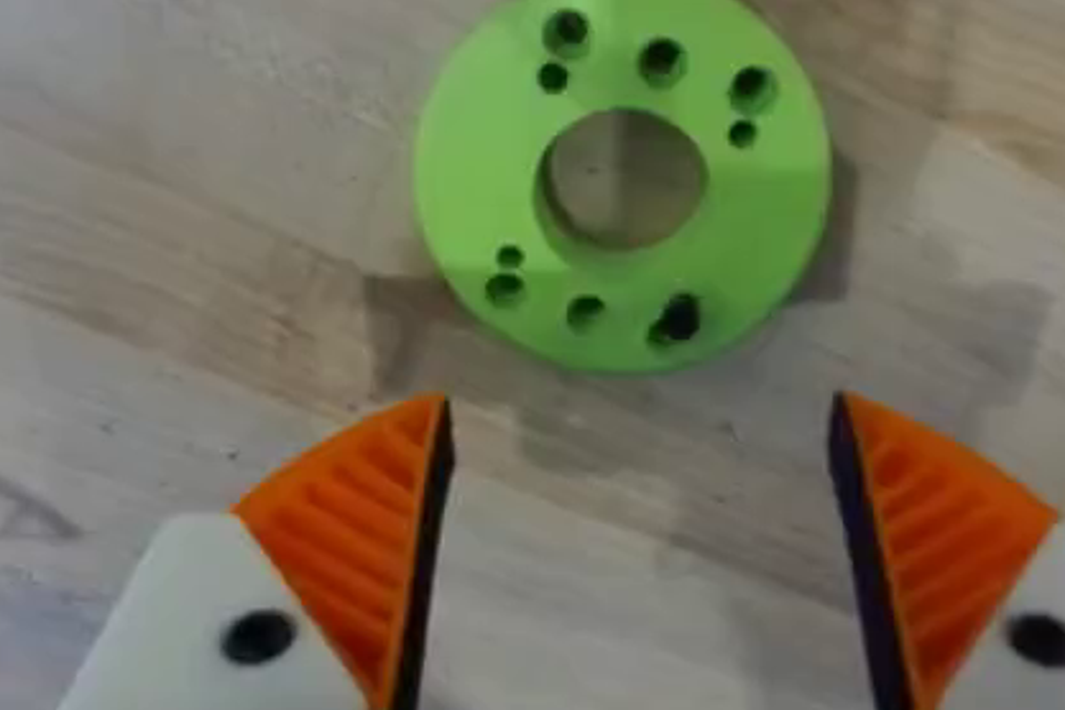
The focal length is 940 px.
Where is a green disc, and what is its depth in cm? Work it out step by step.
Pixel: (624, 39)
Edge pixels: (445, 66), (802, 270)
Span in pixels = √((802 − 445)² + (270 − 66)²) = 411 px
Actual span ≈ 8.6 cm
Depth = focal length × actual span ÷ span in pixels = 940 × 8.6 ÷ 411 = 19.7 cm
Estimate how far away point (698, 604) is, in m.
0.285
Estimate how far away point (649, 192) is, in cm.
21.5
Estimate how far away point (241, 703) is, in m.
0.133
